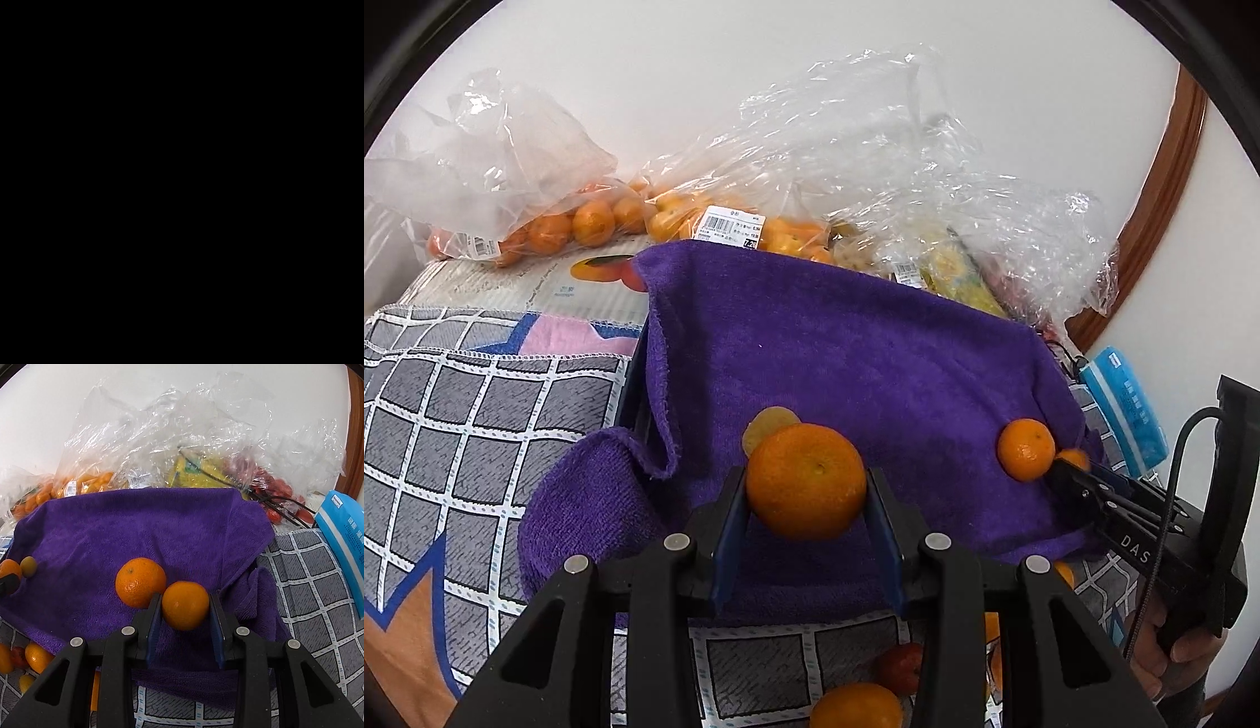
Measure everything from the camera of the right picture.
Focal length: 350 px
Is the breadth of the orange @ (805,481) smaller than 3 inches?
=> Yep
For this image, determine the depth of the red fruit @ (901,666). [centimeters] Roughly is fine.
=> 10 centimeters
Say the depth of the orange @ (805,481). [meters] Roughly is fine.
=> 0.10 meters
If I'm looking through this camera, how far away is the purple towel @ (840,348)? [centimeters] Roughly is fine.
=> 23 centimeters
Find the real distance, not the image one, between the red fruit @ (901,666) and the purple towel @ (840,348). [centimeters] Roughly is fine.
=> 19 centimeters
